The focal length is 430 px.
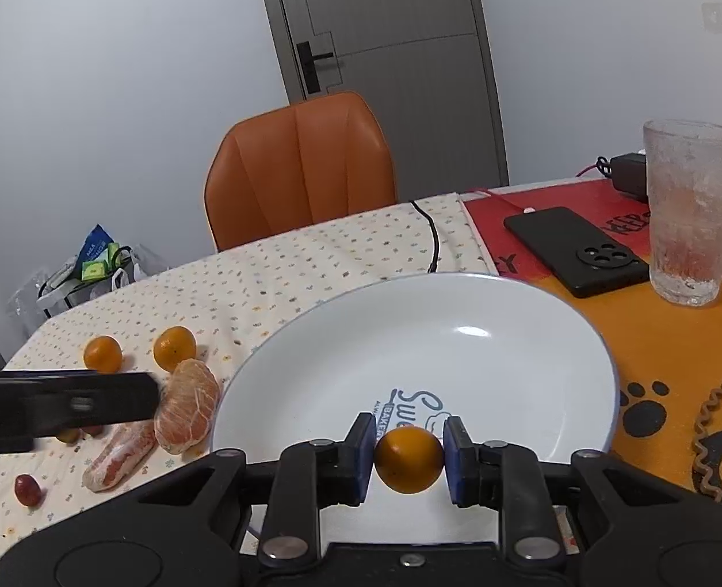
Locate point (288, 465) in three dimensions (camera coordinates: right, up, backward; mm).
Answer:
(-16, -36, -85)

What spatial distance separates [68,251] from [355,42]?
1.855 m

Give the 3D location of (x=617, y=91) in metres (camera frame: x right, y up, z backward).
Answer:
(0.583, 0.493, -0.796)

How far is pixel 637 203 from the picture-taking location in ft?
1.368

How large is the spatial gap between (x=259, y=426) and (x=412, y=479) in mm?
139

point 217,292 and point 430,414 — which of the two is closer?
point 430,414

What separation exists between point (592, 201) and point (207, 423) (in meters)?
0.464

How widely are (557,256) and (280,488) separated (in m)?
0.326

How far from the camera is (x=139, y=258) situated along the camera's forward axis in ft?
5.937

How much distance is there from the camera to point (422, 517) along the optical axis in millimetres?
172

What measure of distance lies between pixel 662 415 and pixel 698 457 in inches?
1.46

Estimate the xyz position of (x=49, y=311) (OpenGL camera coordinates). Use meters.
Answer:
(-1.783, -0.066, -1.959)

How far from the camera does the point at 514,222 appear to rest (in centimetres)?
41.8

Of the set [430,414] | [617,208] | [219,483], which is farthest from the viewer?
[617,208]

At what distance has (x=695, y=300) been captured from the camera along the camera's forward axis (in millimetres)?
241

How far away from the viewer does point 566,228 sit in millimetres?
374

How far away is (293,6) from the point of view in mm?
1529

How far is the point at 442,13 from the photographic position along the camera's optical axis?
155.2 cm

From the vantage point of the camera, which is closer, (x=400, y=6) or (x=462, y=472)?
(x=462, y=472)

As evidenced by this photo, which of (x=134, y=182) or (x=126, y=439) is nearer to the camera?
(x=126, y=439)

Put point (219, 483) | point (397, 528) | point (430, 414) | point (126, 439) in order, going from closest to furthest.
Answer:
point (219, 483) < point (397, 528) < point (430, 414) < point (126, 439)

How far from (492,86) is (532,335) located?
5.985 ft

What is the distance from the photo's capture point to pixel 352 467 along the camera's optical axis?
0.314 feet
